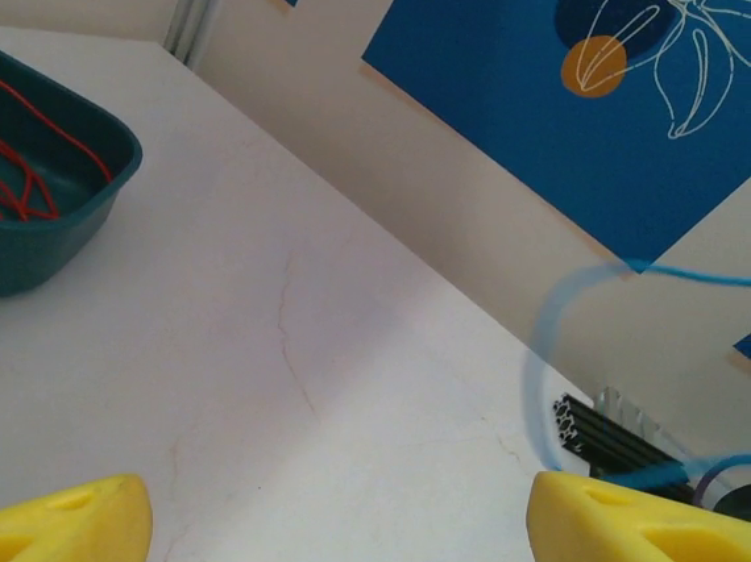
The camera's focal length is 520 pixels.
the larger dark teal plastic tub near x=11, y=255 ahead of fingertips along the gripper's axis: 17.4 cm
side shift to align with the larger dark teal plastic tub near x=11, y=255: Left 16.3 cm
